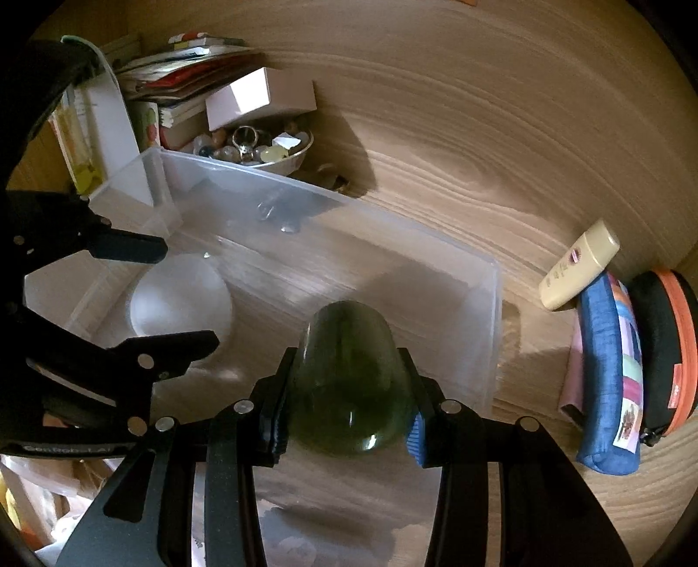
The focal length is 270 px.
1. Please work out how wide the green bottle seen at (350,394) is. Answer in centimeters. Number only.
4.2
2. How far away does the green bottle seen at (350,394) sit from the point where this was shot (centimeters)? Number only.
8.0
